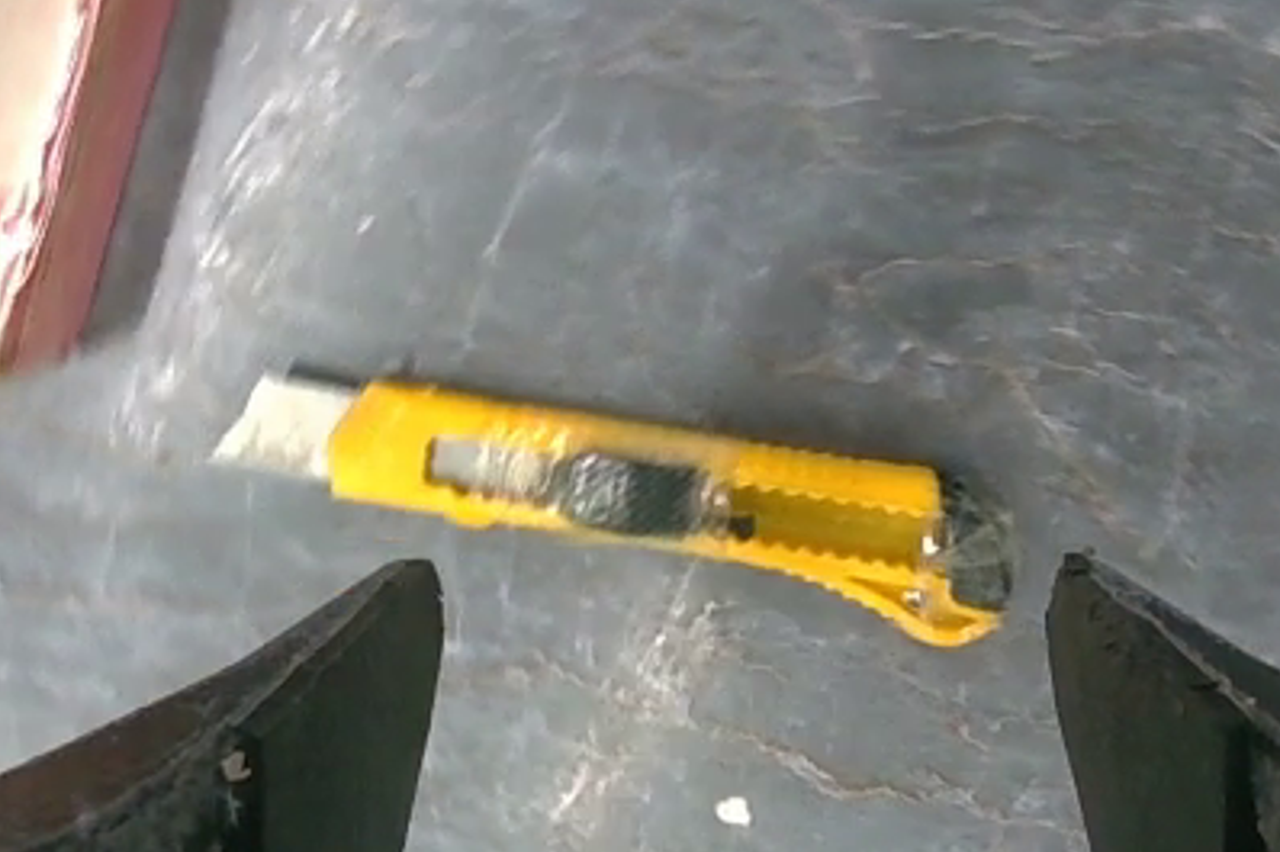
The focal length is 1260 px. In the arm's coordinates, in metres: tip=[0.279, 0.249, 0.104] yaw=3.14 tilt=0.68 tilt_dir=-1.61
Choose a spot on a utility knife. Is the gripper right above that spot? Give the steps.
Utility knife: at (622, 493)
Where the gripper would land: (729, 441)
Gap right in the image ~ -0.020 m
Gap up in the image ~ -0.009 m
Image right, in the arm's axes = (cos(yaw), sin(yaw)) = (cos(3.14), sin(3.14)) = (-1.000, 0.002)
Image up, in the arm's axes = (-sin(yaw), cos(yaw)) = (-0.002, -1.000)
Move = gap right * image right + gap up * image up = -0.020 * (-1.000, 0.002) + (-0.009) * (-0.002, -1.000) = (0.020, 0.009) m
New position = tip + move = (0.279, 0.249) + (0.020, 0.009) = (0.299, 0.258) m
Length of the move = sqrt(0.020**2 + 0.009**2) = 0.022 m
Lined up (within 0.02 m)? 0.022 >= 0.02, so no
